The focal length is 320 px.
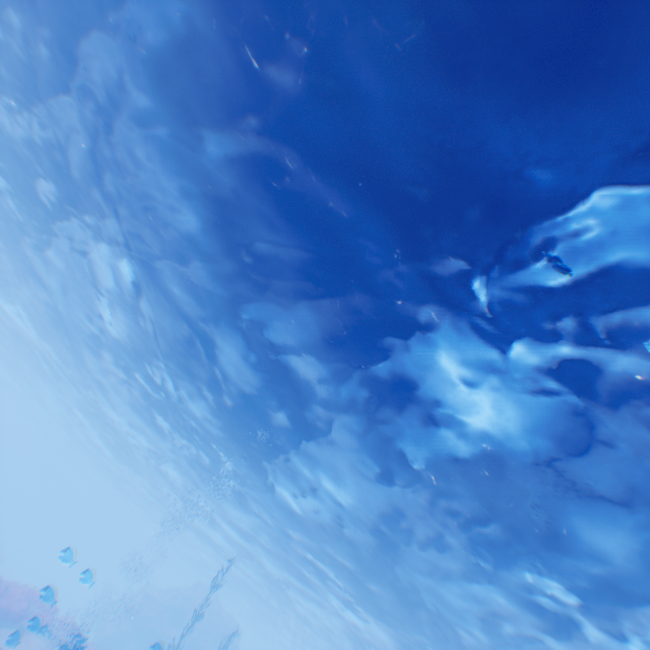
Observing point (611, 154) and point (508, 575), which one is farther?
point (508, 575)

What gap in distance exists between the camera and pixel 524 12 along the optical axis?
4762mm

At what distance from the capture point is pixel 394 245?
7.61m

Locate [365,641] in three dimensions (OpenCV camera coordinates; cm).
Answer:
(315, 2485, 2553)

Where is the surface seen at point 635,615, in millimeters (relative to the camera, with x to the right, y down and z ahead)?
(9234, 8659, 9672)

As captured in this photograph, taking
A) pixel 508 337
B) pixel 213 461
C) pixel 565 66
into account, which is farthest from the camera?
pixel 213 461

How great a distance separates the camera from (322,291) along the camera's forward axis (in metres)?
9.47

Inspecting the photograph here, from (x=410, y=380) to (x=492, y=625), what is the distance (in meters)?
13.4

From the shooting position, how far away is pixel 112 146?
1095 centimetres

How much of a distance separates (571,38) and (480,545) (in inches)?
559

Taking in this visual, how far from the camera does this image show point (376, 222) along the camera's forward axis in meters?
7.56

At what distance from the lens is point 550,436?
8.06 metres

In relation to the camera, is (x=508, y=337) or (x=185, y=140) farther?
(x=185, y=140)

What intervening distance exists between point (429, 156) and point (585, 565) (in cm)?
1233

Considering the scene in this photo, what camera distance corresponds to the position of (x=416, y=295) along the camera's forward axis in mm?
7973

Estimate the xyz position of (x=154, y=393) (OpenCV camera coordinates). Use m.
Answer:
(-11.10, 4.47, 21.20)

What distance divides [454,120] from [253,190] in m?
5.26

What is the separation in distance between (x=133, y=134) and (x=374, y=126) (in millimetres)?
8073

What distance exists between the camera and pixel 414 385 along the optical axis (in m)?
9.48

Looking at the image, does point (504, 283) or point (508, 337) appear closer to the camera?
point (504, 283)

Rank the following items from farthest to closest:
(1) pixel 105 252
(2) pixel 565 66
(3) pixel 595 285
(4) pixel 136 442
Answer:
1. (4) pixel 136 442
2. (1) pixel 105 252
3. (3) pixel 595 285
4. (2) pixel 565 66

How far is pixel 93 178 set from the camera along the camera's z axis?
12.4 m

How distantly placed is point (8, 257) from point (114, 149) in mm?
18488
